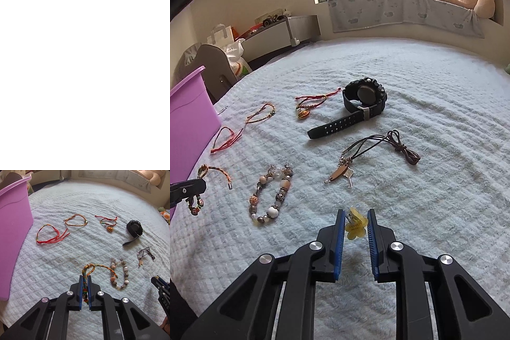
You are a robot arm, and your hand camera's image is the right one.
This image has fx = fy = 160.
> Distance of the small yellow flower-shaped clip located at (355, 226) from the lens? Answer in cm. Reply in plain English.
The distance from the camera to the small yellow flower-shaped clip located at (355, 226) is 11.4 cm.
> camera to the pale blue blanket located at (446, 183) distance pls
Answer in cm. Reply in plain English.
Measured from the camera, the pale blue blanket located at (446, 183) is 14.5 cm away.
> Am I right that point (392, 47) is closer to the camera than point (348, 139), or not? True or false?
false
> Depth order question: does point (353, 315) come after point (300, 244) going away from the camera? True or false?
false
